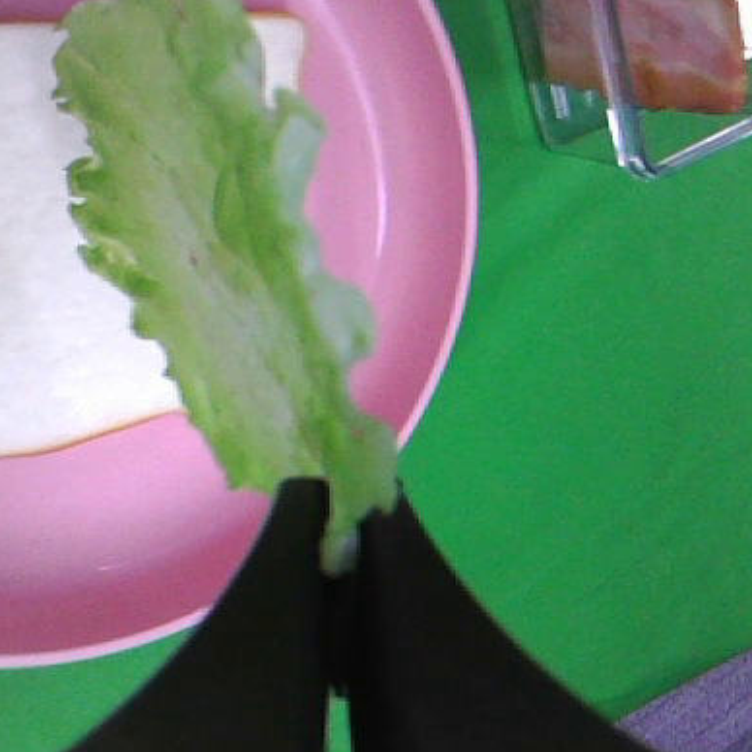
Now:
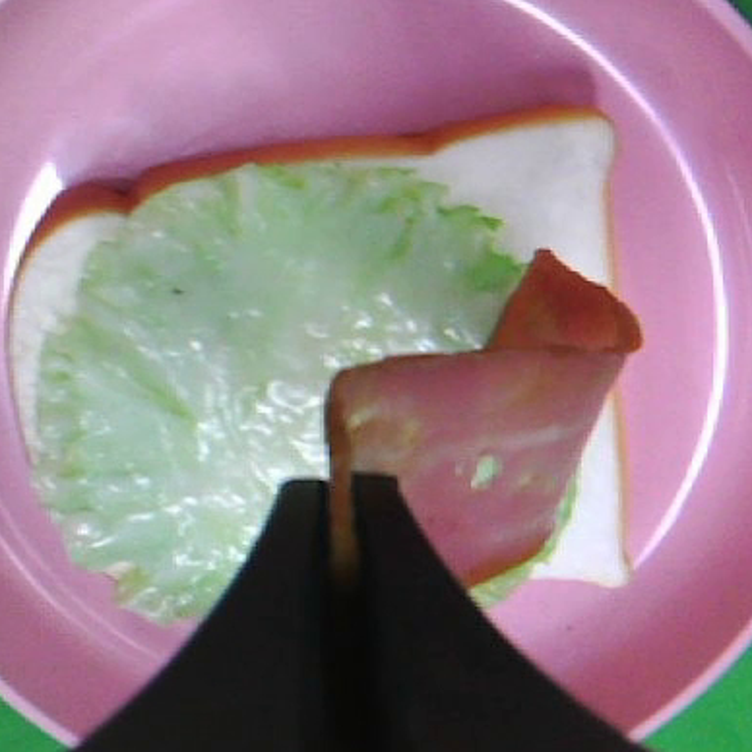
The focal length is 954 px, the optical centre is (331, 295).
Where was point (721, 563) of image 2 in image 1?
[381, 390]
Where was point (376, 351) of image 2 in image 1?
hidden
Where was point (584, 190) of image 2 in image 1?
[284, 71]
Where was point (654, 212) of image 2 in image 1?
[332, 103]
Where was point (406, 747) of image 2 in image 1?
on the gripper
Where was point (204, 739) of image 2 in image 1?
on the gripper
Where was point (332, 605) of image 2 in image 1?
on the gripper
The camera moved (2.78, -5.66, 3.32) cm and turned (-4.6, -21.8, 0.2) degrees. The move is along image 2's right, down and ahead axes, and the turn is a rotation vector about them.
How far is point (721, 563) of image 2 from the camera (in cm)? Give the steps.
Match in image 1: (381, 390)
Lens distortion: small
With the camera's turn undone = (381, 390) rotated by (4.6, 21.8, -0.2) degrees = (771, 317)
Parallax in y = 317 - 563 = -246 px
Pixels from centre = 317 - 295 = 22 px
Depth = (focal length · move down - pixels from centre · move ahead) / parallax = (954 · (-5.66) - 22 · 3.32) / (-246) = (-5399.64 - 73.04) / (-246) = -5472.68 / (-246) = 22.2 cm
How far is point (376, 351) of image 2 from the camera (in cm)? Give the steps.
Match in image 1: hidden, so can't triangulate
Depth by eye ≈ 19.8 cm
